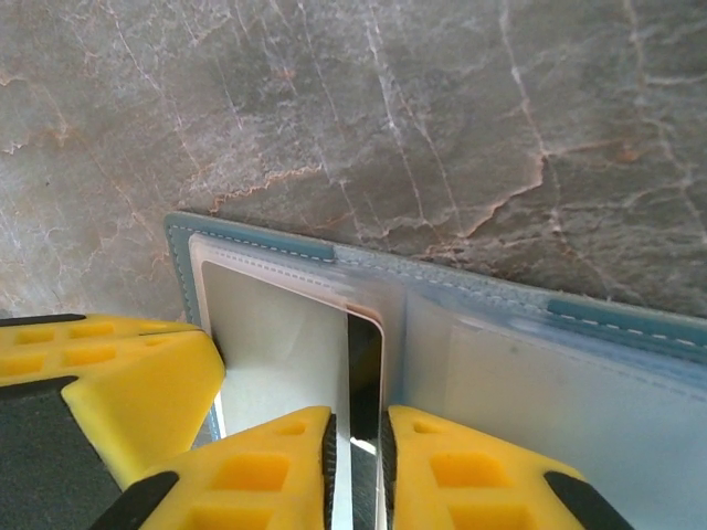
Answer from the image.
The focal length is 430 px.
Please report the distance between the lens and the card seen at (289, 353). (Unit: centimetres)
10.4 cm

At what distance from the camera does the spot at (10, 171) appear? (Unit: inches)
6.6 in

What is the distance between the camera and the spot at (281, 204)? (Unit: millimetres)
97 mm

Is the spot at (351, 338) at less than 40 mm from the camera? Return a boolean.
False

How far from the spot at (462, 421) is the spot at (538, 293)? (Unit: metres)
0.030 m

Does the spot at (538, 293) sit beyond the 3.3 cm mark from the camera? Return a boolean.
True

